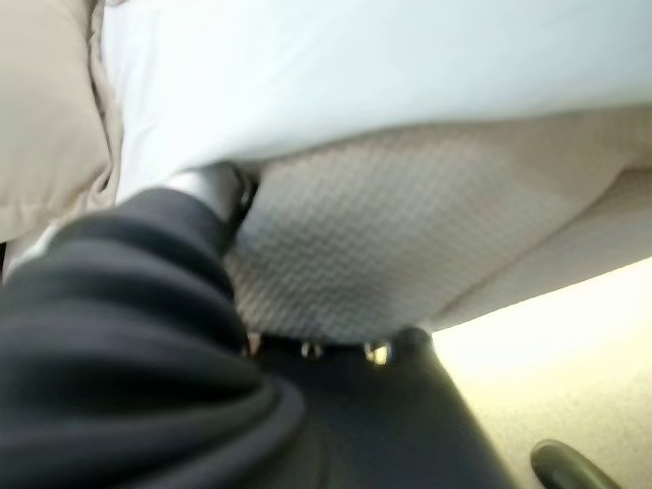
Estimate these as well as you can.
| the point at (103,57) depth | 53.5 centimeters |
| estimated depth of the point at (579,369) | 44.1 centimeters |
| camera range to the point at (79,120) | 42.8 centimeters |
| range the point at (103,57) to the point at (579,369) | 84.4 centimeters |
